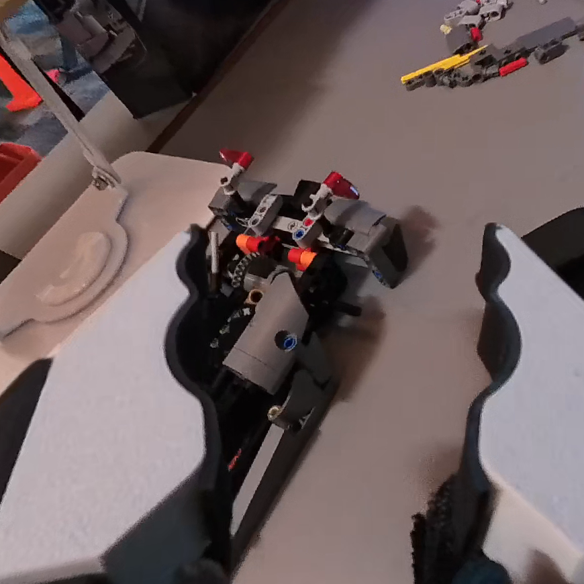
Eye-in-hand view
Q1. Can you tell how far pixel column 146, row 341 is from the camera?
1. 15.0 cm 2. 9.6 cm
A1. 2.

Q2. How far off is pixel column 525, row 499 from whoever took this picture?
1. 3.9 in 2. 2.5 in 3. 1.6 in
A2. 2.

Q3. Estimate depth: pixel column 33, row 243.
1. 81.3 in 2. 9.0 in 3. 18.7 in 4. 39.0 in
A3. 3.

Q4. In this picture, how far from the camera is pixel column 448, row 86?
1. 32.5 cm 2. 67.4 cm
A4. 1.

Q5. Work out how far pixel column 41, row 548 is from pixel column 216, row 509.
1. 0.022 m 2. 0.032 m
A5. 1.

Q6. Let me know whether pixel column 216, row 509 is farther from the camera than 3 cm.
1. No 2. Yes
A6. 2.

